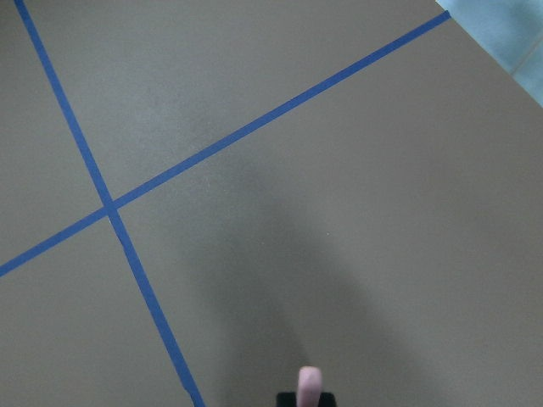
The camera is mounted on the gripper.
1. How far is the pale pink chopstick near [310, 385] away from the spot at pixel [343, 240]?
Approximately 0.188 metres.
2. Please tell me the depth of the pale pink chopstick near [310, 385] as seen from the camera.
Looks like 0.170 metres.
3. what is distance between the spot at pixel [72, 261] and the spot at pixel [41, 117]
approx 0.171 metres
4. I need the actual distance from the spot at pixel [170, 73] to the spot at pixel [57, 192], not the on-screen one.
It's about 0.170 metres.
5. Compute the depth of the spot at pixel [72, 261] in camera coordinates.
About 0.369 metres.
